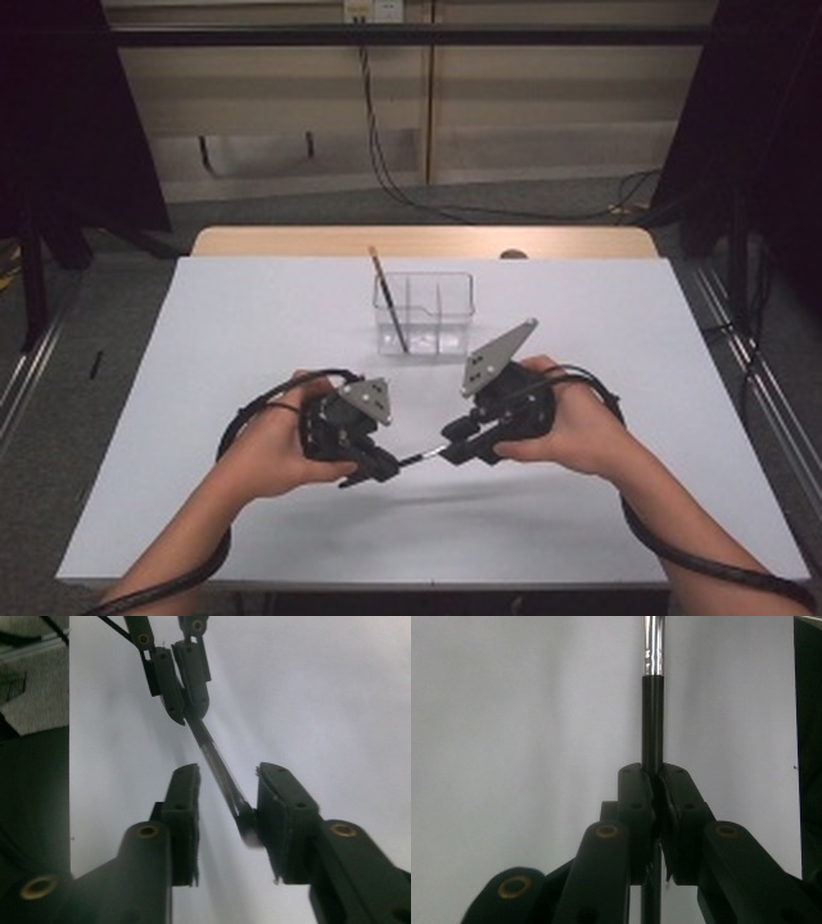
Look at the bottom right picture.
What's the distance to the ferrule @ (654, 646) from the camera position (centimetres)? A rough figure will do. Use a full sentence. Answer: Seen from the camera, the ferrule @ (654, 646) lies at a depth of 9 cm.
What distance is the black handle @ (651, 712) from the camera at (centimetres)? A rough figure will do. Use a full sentence. Answer: The depth at the black handle @ (651, 712) is 9 cm.
Which is nearest the camera out of the spot at (424, 902) and the spot at (637, 657)? Use a full sentence. Answer: Between the spot at (424, 902) and the spot at (637, 657), the one more in the foreground is the spot at (424, 902).
What depth does the camera see the spot at (686, 694) at (centimetres)? A rough figure will do. Use a full sentence. Answer: The depth of the spot at (686, 694) is 18 cm.
please estimate depth for the spot at (522, 721)
Give it in centimetres. A rough figure will do. Use a full sentence. Answer: From where the picture was taken, the spot at (522, 721) is about 17 cm away.
Which one is more distant from the lens: the spot at (727, 682) or the spot at (505, 866)? Use a full sentence. Answer: Ranking the spot at (727, 682) and the spot at (505, 866) by depth, the farther comes out as the spot at (727, 682).
